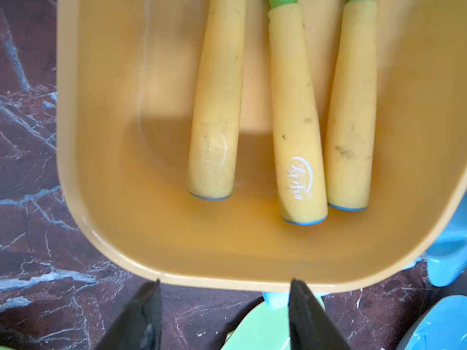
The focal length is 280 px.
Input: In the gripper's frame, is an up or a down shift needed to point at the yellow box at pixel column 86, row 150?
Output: up
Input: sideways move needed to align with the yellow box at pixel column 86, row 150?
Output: left by 2.0 inches
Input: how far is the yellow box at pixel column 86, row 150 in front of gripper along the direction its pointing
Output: 1.0 inches
